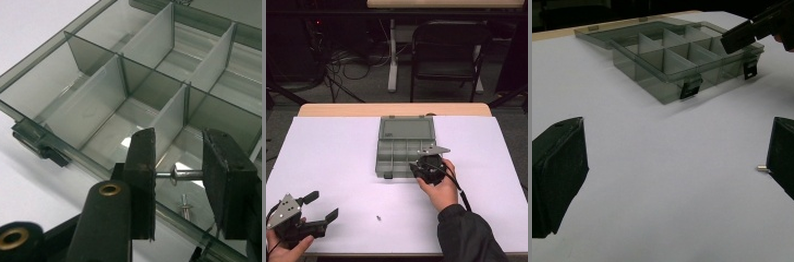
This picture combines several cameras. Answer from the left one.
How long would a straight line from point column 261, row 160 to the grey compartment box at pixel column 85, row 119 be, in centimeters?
It comes to 10.9 cm.

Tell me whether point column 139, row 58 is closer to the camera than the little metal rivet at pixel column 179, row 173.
Nope

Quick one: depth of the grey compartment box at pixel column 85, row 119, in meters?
I'd say 0.162 m.

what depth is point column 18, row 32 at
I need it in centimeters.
Approximately 25.9 cm.

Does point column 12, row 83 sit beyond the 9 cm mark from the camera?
Yep

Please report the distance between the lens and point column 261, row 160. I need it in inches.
Its depth is about 5.7 in.

